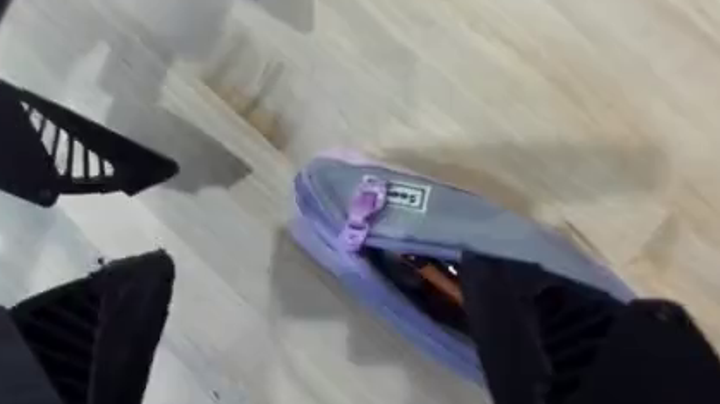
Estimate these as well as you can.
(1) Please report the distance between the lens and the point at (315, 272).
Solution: 0.419 meters
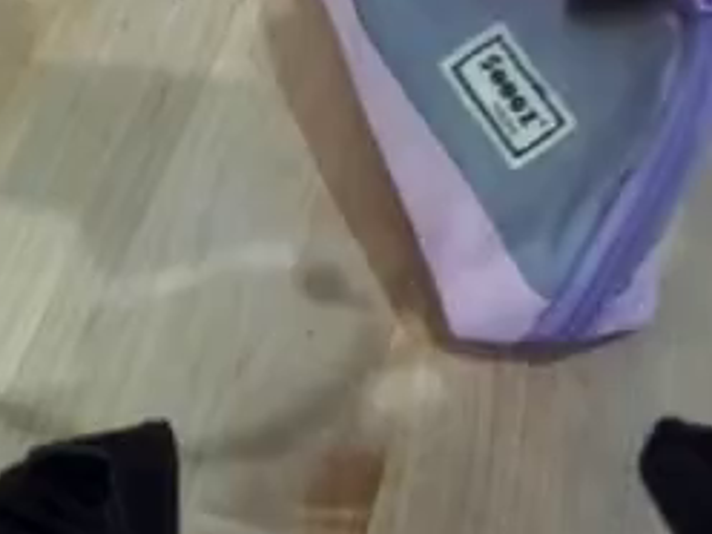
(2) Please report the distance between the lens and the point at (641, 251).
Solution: 0.294 meters
